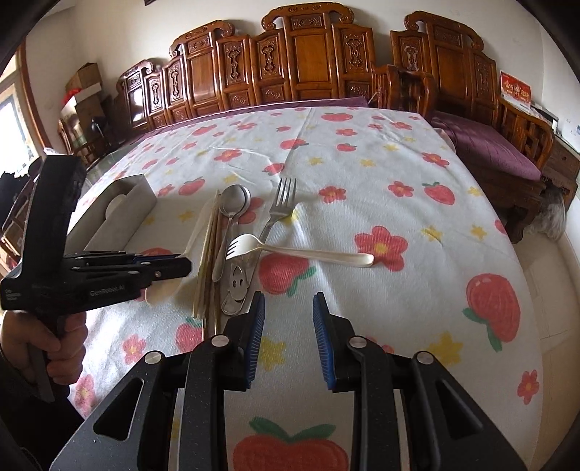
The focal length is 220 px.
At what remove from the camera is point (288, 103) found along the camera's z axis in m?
1.017

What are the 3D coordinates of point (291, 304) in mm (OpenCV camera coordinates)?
(2, 50, 182)

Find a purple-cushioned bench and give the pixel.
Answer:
[486,145]

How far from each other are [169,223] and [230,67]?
1290mm

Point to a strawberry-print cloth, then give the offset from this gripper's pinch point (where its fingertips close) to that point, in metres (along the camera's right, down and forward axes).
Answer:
(362, 173), offset (0.104, -0.138, 0.167)

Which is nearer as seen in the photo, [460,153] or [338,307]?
[338,307]

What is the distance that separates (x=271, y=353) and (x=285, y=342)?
0.014 meters

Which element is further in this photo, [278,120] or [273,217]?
[278,120]

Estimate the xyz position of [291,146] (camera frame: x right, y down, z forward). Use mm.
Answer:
(6, -178, 380)

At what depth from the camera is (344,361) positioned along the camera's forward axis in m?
0.066

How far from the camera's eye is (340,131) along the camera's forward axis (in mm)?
411

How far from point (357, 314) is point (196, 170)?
1.203ft

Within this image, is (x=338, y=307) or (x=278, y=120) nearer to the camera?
(x=338, y=307)

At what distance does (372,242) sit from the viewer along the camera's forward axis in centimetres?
21.3

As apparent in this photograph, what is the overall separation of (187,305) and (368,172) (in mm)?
286

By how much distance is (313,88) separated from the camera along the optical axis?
39.76 inches

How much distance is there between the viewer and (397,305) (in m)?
0.166

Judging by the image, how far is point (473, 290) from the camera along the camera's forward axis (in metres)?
0.156

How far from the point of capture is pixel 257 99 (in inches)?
43.98
